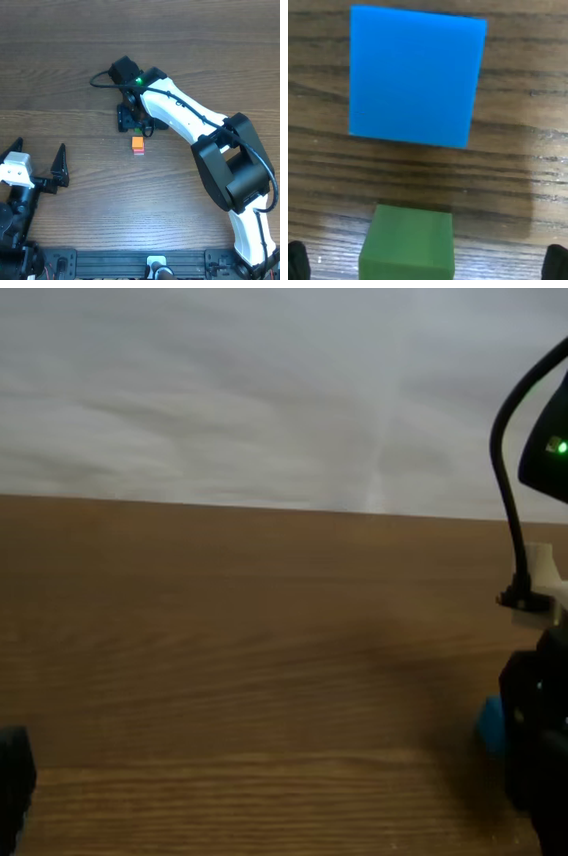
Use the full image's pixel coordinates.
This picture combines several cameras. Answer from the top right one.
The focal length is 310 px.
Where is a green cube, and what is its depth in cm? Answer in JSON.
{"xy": [405, 264], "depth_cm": 8.2}
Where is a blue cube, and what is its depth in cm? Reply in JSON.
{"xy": [417, 75], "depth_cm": 6.3}
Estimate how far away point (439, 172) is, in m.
0.099
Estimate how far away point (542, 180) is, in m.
0.099
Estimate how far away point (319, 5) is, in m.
0.082
